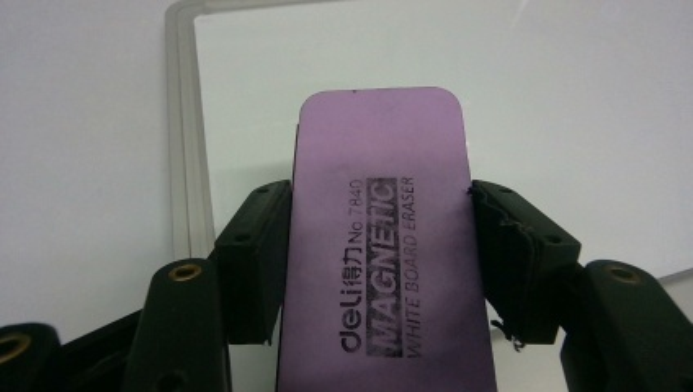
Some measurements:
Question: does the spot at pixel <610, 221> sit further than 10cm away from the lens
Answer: yes

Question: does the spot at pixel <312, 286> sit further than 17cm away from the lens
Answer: no

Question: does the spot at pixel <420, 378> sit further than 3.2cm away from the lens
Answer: yes

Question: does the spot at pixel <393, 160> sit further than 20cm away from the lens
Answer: no

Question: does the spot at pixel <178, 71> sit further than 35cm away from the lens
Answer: no

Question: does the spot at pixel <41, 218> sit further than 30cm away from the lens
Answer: no

